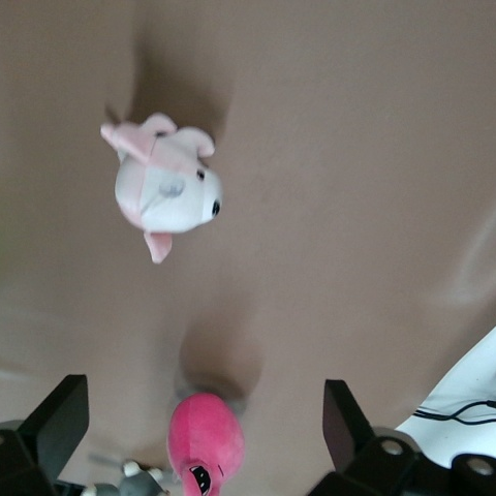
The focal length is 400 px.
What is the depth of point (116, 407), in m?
0.905
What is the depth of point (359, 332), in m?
0.696
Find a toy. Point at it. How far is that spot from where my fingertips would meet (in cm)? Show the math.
Where the fingertips would meet: at (205, 403), depth: about 16.4 cm
Toy: at (206, 442), depth: about 69.1 cm
Forward = object depth - fingertip depth = 69.1 - 16.4 = 52.7 cm
Right of the fingertips: about -3.3 cm
Down from the fingertips: about 26.8 cm
Total distance = sqrt(forward^2 + right^2 + down^2) = sqrt(52.7^2 + (-3.3)^2 + 26.8^2) = 59.2 cm
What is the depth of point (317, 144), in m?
0.516
